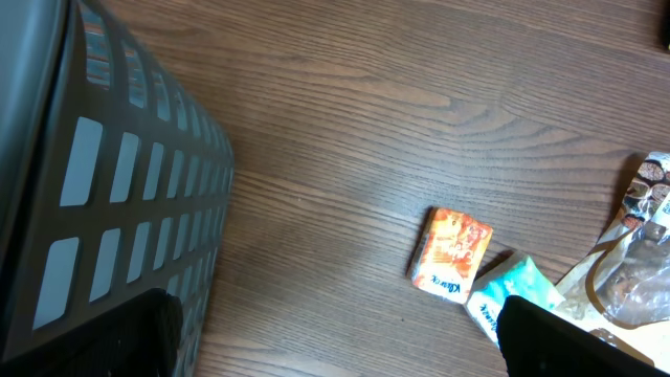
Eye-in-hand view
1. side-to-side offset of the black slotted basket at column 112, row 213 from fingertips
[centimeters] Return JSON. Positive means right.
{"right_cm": -8.2}
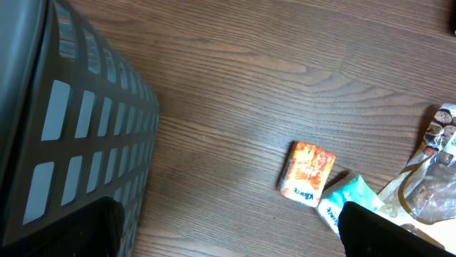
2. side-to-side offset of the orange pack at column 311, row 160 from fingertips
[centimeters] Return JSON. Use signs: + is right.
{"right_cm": 10.9}
